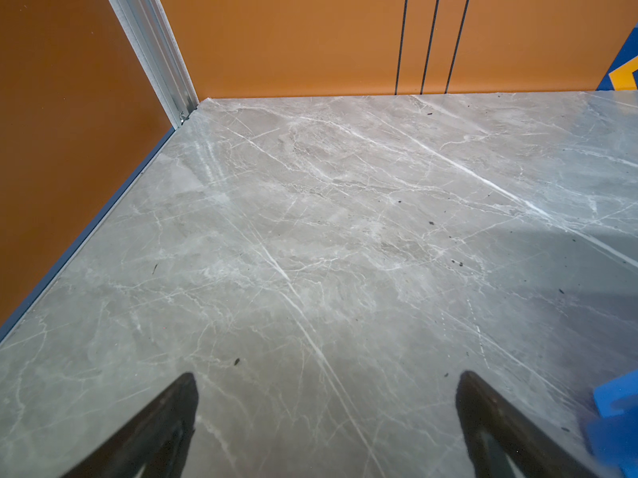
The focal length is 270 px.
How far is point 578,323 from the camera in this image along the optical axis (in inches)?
6.26

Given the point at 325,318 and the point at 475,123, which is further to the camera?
the point at 475,123

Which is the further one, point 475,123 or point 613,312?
point 475,123

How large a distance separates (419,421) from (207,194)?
0.826ft

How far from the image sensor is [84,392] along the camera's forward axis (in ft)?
0.56

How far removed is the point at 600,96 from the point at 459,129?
197 millimetres

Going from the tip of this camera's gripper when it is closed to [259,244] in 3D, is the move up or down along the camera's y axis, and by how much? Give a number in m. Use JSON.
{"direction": "up", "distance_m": 0.045}

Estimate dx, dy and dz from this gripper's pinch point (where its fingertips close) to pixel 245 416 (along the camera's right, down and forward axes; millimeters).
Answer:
(-44, 42, 57)

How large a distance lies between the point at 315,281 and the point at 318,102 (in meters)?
0.28

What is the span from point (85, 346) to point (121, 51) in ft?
1.16

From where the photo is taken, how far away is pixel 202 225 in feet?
0.82

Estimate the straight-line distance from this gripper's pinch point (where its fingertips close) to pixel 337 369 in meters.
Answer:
0.07

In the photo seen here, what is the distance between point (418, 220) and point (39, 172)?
0.37m

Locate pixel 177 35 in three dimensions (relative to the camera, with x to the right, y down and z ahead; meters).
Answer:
(-0.204, -0.276, 0.394)

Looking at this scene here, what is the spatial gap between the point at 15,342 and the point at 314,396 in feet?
0.70

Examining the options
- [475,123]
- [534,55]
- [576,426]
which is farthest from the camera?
[534,55]

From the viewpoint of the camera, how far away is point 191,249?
23.3 centimetres

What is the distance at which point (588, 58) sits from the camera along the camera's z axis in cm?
33.6

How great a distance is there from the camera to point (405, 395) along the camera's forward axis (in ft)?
0.48

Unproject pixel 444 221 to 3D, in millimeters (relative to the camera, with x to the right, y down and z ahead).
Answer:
(106, -14, 220)

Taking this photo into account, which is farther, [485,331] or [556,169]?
[556,169]

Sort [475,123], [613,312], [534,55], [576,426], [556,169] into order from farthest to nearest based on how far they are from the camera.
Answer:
[534,55]
[475,123]
[556,169]
[613,312]
[576,426]

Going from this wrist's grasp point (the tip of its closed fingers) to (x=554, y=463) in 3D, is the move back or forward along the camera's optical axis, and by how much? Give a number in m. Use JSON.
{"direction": "back", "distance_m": 0.039}

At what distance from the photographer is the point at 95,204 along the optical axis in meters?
0.34

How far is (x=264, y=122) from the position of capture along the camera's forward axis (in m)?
0.36

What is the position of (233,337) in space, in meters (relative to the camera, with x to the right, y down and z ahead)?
(-0.056, 0.061, 0.180)

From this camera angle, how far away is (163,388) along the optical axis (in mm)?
166
